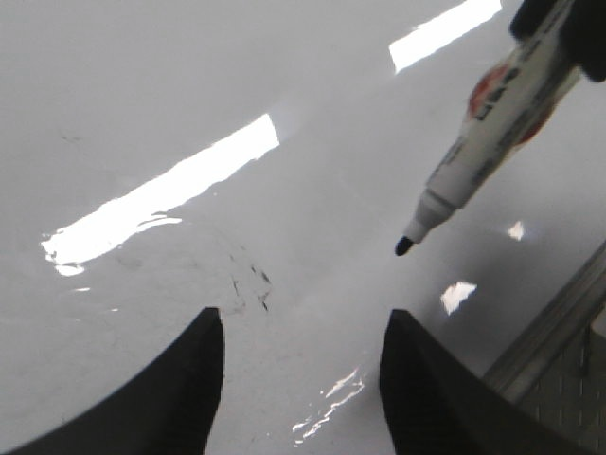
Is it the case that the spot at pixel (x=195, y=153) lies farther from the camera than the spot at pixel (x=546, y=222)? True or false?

false

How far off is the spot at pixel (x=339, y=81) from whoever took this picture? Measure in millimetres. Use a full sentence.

The spot at pixel (x=339, y=81) lies at roughly 306 mm from the camera.

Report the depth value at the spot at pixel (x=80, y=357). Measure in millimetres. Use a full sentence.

Seen from the camera, the spot at pixel (x=80, y=357) lies at a depth of 201 mm.

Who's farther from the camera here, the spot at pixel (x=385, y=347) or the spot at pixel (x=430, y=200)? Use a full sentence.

Seen from the camera, of the spot at pixel (x=385, y=347) and the spot at pixel (x=430, y=200) the further one is the spot at pixel (x=430, y=200).

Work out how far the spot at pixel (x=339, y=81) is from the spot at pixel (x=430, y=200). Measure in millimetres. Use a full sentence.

The Euclidean distance from the spot at pixel (x=339, y=81) to the spot at pixel (x=430, y=200) measures 170 mm.

